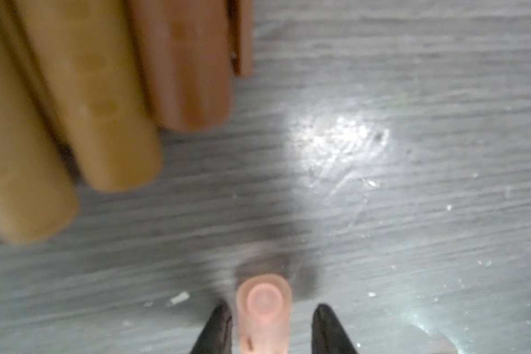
Operator: Can you tell me the distance from the gripper's fingers to the translucent pinkish plastic pen cap located at column 263, row 298? Give it in inches.
Robot: Around 0.7 inches
